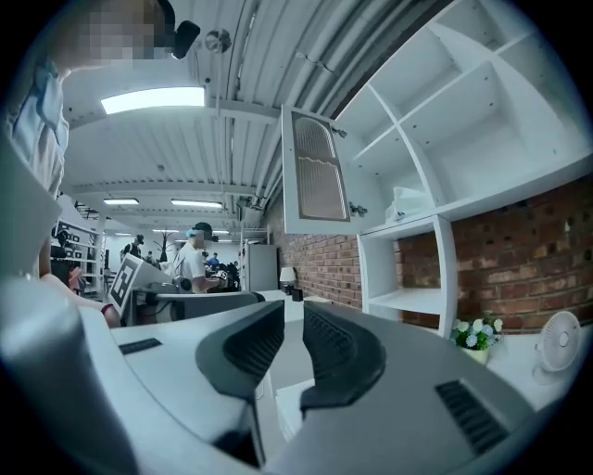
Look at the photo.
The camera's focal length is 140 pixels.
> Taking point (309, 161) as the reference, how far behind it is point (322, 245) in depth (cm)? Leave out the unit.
78
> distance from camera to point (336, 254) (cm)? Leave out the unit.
110
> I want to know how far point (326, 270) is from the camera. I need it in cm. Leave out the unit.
122
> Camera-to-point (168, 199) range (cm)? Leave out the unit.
280
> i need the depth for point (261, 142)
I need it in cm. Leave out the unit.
188
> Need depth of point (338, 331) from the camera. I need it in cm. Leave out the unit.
7
